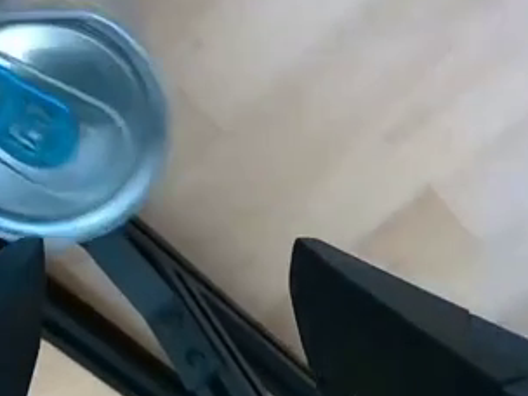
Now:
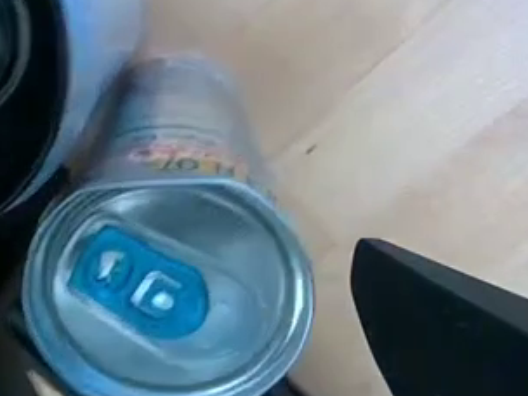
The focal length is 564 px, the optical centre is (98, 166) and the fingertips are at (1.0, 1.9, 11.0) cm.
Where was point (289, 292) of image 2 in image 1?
[149, 123]
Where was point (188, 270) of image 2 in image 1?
[59, 102]
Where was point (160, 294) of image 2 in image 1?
[35, 126]
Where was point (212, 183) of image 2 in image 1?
[79, 16]
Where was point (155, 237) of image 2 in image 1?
[28, 71]
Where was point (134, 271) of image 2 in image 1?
[11, 104]
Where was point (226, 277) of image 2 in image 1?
[94, 108]
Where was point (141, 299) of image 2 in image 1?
[19, 131]
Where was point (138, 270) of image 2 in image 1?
[14, 103]
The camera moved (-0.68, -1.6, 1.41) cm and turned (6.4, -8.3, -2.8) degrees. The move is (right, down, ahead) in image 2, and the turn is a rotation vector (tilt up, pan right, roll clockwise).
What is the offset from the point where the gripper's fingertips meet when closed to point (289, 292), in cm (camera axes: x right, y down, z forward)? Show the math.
Same point in image 1: (149, 123)
Lens distortion: small
With the camera's turn undone = (149, 123) rotated by (-6.4, 8.3, 2.8) degrees = (233, 191)
Shift in y = 191 - 292 = -101 px
Pixels from centre = 191 - 166 = 25 px
Depth = (focal length * move down - pixels from centre * move ahead) / shift = (564 * (-1.6) - 25 * 1.41) / (-101) = (-902.4 - 35.25) / (-101) = -937.65 / (-101) = 9.3 cm
Right of the camera = (x - centre x) * depth / focal length = (289 - 98) * 9.3 / 564 = 3.1 cm
Down from the camera = (y - centre y) * depth / focal length = (292 - 166) * 9.3 / 564 = 2.1 cm
Offset = (right, down, depth) - fingertips = (3.1, 2.1, 9.3) - (1.0, 1.9, 11.0) = (2.1, 0.2, -1.7) cm
If I closed now, would that point be between the fingertips? maybe
